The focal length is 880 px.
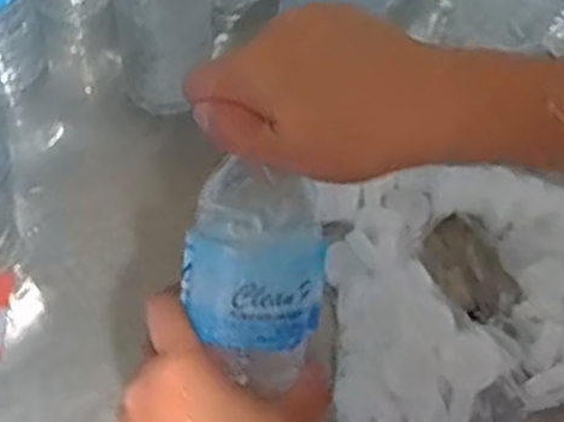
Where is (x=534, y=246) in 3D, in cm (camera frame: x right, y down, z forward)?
(16.2, 2.3, 58.5)

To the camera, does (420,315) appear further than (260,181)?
Yes

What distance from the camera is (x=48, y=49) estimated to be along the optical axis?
65.6cm

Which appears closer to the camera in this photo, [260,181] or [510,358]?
[260,181]

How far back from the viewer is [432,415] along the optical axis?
1.727 feet

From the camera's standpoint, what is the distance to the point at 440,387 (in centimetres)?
53.0

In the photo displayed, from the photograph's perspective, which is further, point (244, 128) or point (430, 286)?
point (430, 286)

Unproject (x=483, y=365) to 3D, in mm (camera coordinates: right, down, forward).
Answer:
(119, 92, 539)

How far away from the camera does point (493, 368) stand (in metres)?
0.54

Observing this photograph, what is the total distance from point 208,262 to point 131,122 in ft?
0.80

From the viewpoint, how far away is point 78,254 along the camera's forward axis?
1.915ft

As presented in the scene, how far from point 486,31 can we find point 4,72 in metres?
0.34

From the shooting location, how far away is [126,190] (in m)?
0.60

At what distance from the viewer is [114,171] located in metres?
0.61

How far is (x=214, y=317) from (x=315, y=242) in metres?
0.06

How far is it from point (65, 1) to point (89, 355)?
10.68 inches

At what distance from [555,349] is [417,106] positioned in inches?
10.09

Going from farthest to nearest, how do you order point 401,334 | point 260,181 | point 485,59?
point 401,334
point 260,181
point 485,59

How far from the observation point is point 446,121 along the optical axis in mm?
364

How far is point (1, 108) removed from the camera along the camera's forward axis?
24.61 inches

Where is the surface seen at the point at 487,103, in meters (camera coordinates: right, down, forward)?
(0.083, -0.044, 0.362)

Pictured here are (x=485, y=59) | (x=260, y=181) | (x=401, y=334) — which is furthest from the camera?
(x=401, y=334)
